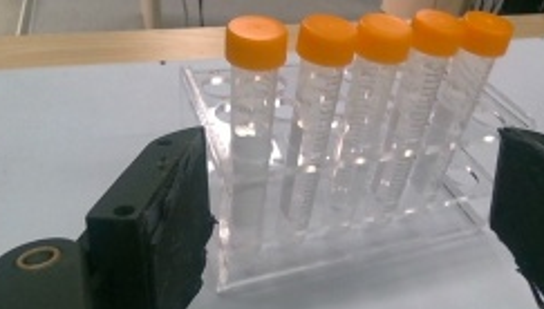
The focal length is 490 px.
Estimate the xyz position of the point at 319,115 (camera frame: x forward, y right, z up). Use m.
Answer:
(0.185, 0.018, 0.015)

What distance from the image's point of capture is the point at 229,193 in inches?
7.37

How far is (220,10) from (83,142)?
6.429 ft

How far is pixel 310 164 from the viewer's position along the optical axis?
19.8 centimetres

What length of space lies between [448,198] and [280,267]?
4.00 inches

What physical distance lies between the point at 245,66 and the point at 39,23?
2.022 metres

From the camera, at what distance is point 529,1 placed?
1435mm

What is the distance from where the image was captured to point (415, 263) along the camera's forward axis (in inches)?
9.70

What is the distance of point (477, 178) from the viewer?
0.878ft

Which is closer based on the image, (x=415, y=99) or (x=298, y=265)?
(x=415, y=99)

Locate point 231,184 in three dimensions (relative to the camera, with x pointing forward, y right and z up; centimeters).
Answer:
(18.3, -1.5, -1.1)

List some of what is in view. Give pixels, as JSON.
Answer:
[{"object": "clear rack", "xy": [354, 222]}]

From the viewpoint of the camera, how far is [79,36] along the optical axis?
0.449 metres

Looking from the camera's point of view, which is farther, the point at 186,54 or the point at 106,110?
the point at 186,54

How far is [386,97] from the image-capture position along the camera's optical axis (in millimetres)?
192

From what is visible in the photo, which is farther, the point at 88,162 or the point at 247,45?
the point at 88,162

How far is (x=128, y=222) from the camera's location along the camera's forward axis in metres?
0.070

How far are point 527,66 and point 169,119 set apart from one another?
339 millimetres
